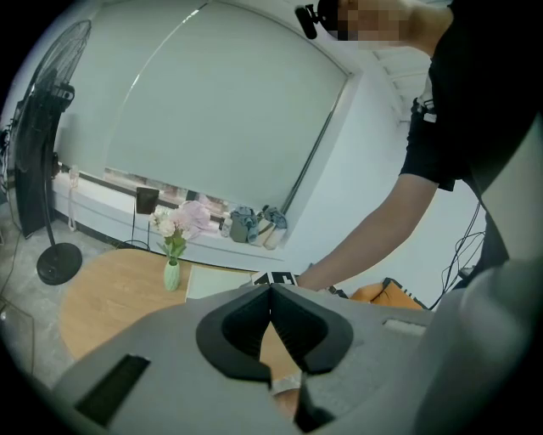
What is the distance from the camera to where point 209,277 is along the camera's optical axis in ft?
1.458

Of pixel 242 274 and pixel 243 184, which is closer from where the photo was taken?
pixel 242 274

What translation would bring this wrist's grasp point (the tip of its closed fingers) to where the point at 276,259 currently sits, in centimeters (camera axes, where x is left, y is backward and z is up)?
(-4.3, -112.0, -35.9)

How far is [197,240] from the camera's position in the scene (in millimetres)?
915

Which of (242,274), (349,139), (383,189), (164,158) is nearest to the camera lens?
(242,274)

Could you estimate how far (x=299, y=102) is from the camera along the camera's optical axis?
962 mm

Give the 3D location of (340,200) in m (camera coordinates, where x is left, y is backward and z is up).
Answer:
(-0.723, -1.231, 0.176)

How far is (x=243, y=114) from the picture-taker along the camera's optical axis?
0.886m

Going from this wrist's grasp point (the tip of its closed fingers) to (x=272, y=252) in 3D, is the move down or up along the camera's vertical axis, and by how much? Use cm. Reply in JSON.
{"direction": "down", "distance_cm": 27.6}

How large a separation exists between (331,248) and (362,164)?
1036 mm

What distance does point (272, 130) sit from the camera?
101.6 centimetres

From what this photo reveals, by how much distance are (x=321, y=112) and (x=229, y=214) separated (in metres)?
1.382

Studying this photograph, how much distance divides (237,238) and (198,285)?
633 mm

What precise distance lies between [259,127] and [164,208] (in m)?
1.092

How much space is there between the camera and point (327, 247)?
4.707ft

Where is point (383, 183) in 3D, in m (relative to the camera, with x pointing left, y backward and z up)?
(-1.525, -1.387, 0.474)

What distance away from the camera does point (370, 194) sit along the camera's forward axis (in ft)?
4.488

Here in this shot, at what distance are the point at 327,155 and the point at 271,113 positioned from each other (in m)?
0.620

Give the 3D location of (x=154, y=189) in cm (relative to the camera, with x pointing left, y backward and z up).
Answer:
(95.1, -82.5, 22.9)

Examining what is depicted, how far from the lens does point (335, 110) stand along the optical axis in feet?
3.427

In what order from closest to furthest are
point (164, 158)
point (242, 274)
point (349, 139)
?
1. point (242, 274)
2. point (164, 158)
3. point (349, 139)

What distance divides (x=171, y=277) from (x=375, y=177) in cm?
201.0

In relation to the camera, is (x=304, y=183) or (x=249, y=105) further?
(x=304, y=183)

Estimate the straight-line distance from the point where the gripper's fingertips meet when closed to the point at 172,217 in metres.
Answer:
0.339

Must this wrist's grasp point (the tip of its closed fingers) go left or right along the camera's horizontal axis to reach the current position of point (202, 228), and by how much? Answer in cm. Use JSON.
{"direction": "left", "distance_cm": 55.9}

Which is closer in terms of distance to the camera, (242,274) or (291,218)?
(242,274)

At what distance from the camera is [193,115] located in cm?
77.0
